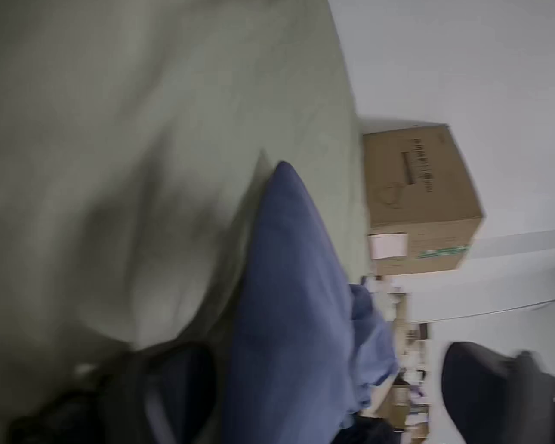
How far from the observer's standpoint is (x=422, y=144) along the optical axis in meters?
1.020

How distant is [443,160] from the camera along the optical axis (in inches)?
36.26

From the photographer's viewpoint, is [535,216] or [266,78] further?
[535,216]

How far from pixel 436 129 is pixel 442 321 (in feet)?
8.360

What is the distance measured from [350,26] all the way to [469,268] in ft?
8.435

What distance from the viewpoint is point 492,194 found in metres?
1.311

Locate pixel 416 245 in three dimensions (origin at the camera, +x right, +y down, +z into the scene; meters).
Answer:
(0.595, 0.098, 0.936)

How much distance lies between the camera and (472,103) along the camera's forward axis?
2.884 feet

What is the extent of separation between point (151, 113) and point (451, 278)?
3.052 m

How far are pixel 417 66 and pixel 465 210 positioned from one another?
68.5 cm

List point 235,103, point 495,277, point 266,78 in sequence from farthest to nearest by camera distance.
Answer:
point 495,277
point 266,78
point 235,103

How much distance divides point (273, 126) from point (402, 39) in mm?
984

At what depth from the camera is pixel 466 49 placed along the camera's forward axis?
2.220 feet

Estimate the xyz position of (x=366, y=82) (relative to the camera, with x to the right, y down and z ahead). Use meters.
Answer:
(0.383, -0.664, 0.980)

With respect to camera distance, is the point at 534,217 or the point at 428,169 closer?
the point at 428,169

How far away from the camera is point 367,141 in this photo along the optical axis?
116.6cm

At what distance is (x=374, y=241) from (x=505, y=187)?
127.8 cm

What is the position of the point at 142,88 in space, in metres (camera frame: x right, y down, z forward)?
(-0.071, -0.067, 0.103)

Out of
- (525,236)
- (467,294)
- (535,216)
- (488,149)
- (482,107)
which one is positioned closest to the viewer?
(482,107)

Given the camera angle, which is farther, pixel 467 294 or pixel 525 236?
pixel 467 294

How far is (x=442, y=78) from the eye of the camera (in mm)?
840

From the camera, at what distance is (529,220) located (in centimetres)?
137.9

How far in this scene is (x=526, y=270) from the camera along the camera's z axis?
73.15 inches
